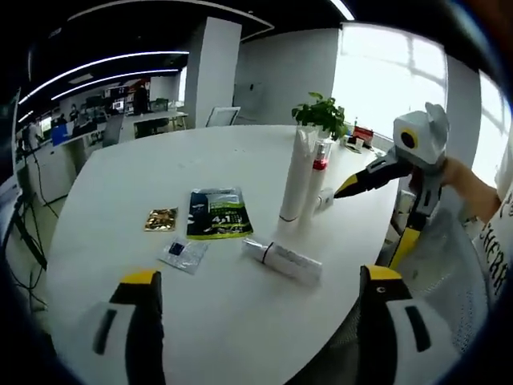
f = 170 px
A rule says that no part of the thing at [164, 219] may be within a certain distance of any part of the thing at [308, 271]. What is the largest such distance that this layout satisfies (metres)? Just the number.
0.130
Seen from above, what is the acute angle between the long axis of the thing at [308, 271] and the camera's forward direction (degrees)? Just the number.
64
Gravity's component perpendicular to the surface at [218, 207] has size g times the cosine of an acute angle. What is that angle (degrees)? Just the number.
2
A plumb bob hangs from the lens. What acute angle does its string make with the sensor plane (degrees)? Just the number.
31
